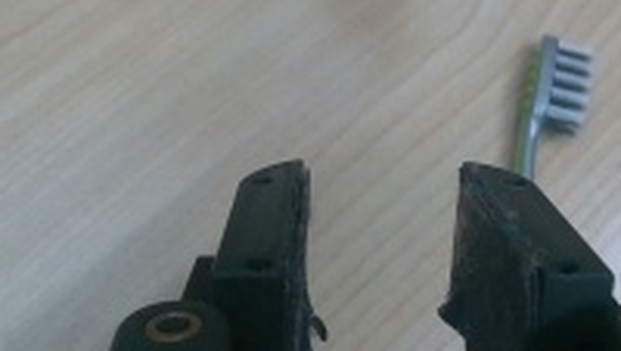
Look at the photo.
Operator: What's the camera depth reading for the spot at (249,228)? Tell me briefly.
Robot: Maybe 3.4 inches.
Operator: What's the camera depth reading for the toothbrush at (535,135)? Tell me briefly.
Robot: Maybe 7.8 inches.
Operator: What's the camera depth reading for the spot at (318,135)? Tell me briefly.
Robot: Maybe 8.1 inches.
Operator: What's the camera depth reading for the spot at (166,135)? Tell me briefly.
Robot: Maybe 8.1 inches.
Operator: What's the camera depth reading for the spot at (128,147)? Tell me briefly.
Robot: Maybe 8.0 inches.
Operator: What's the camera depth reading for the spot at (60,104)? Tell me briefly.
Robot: Maybe 8.2 inches.
